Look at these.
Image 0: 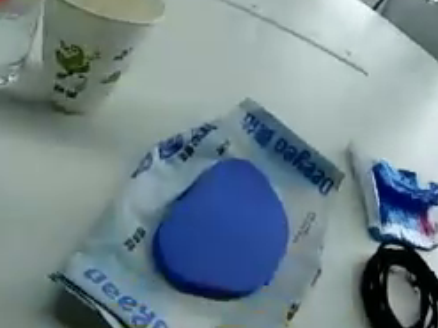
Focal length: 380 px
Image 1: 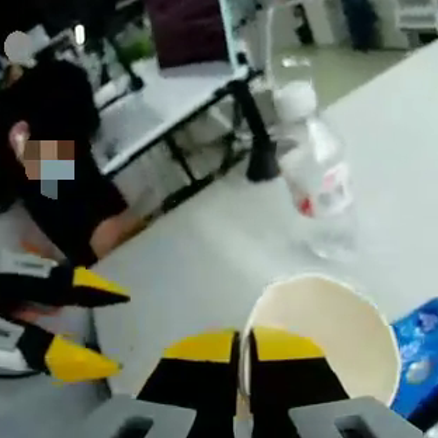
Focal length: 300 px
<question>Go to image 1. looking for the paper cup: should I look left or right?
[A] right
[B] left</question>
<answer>[A] right</answer>
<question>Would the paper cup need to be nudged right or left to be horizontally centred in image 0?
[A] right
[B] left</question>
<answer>[A] right</answer>
